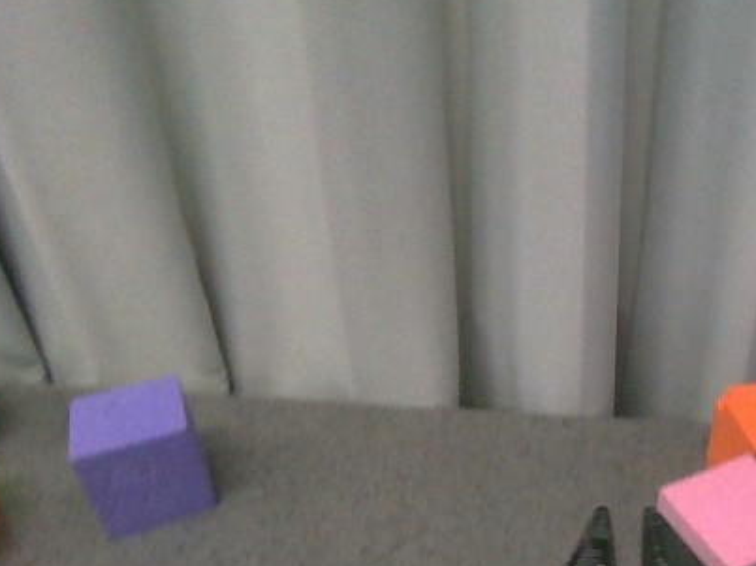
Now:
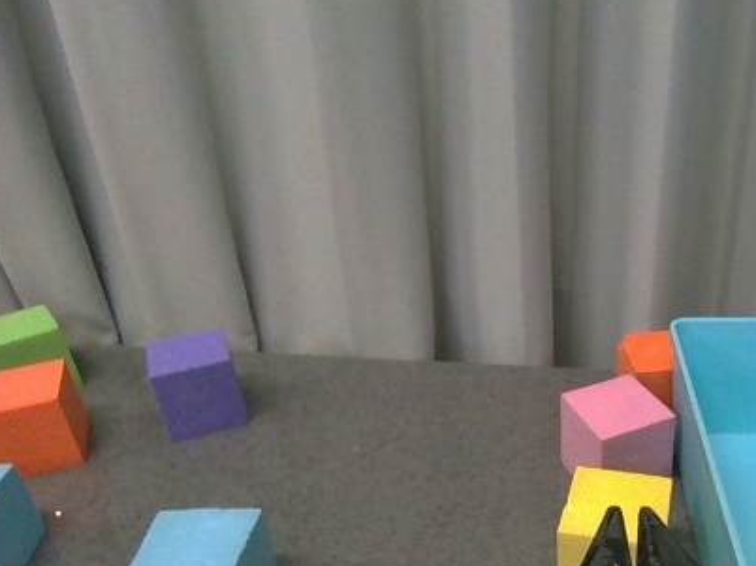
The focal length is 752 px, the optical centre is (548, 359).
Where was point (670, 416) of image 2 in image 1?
out of view
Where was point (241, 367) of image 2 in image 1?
[206, 420]
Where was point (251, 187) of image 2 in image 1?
[216, 182]
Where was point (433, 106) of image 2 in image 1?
[465, 74]
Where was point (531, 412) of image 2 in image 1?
[597, 489]
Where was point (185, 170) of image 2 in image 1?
[122, 160]
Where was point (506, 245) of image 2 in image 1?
[563, 264]
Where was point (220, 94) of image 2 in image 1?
[171, 55]
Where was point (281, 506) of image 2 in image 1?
out of view
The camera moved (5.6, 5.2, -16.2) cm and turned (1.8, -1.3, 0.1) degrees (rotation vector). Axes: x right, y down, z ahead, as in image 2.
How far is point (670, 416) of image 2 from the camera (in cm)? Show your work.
Same point in image 1: out of view, so can't triangulate
Depth ≈ 50.8 cm
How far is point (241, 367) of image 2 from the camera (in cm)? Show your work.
Same point in image 1: (206, 420)
Lens distortion: small
Without the rotation = (206, 420) rotated by (-1.8, 1.3, -0.1) degrees = (226, 444)
Shift in y = 444 - 367 = 77 px
Pixels from centre = 444 - 359 = 85 px
Depth = (focal length * move down - pixels from centre * move ahead) / shift = (752 * 5.2 - 85 * (-16.2)) / 77 = (3910.4 - (-1377)) / 77 = 5287.4 / 77 = 68.7 cm
